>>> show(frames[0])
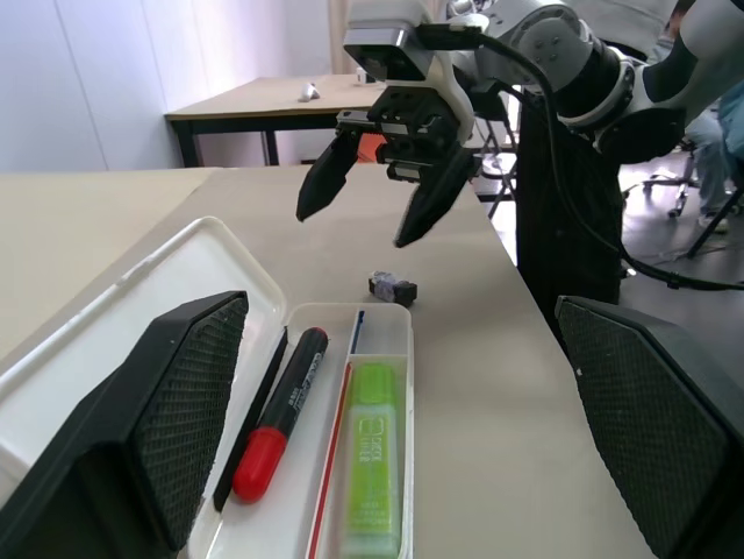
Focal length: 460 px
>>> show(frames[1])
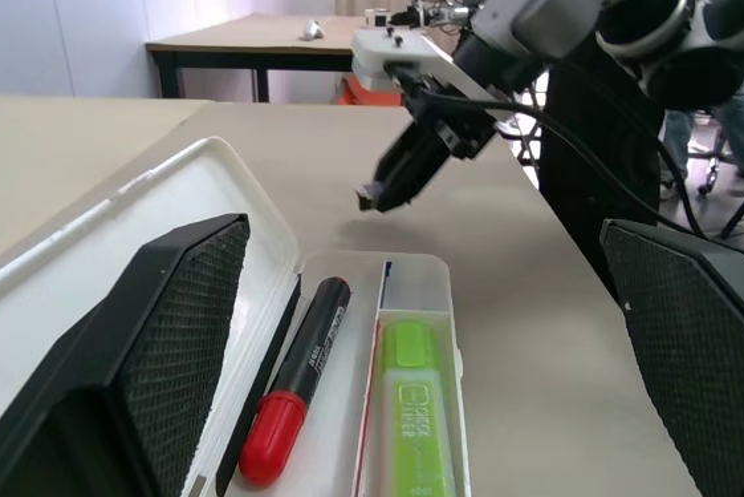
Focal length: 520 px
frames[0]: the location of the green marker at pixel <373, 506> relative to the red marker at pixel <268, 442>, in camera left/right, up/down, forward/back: 0.049 m right, 0.019 m down and 0.022 m back
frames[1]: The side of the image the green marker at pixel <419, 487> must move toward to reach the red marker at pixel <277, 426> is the left.
